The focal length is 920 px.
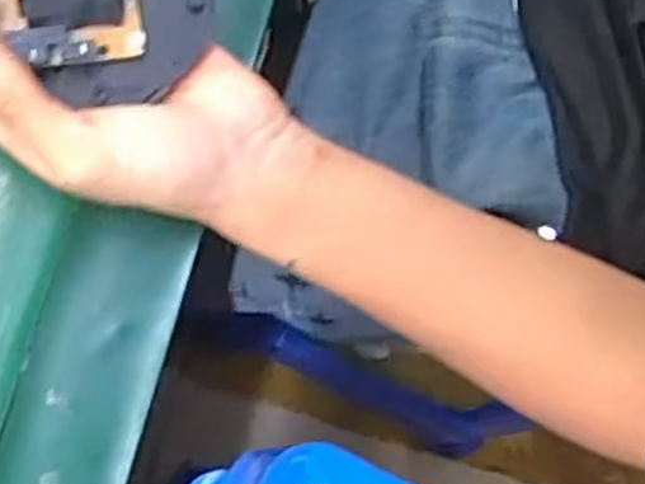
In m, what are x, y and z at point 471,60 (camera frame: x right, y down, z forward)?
(0.070, -0.087, 0.449)

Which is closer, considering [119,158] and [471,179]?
[119,158]

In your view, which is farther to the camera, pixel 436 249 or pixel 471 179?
pixel 471 179

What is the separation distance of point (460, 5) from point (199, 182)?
0.606 feet

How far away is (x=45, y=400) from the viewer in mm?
345

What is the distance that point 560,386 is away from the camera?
0.384m

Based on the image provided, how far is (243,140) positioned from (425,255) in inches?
3.56

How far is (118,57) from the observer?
1.065ft

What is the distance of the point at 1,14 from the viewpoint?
1.018 feet

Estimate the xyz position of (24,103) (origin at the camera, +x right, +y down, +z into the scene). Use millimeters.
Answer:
(-97, -45, 293)

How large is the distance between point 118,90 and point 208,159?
4.2 cm

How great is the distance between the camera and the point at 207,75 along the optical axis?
34.3 centimetres

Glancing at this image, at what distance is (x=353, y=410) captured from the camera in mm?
1120

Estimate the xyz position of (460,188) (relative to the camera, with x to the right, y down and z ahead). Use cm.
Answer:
(6.3, -2.5, 43.9)

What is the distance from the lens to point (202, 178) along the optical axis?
324mm

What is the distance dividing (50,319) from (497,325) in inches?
6.97

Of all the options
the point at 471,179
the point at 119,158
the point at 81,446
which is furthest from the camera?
the point at 471,179

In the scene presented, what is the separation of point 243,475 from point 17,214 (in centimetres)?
24.9

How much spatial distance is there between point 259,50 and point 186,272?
103 millimetres

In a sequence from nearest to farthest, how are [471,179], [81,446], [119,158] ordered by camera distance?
[119,158] → [81,446] → [471,179]

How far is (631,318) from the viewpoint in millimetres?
401

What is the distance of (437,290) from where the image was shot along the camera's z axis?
1.236ft

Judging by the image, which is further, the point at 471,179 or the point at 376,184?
the point at 471,179
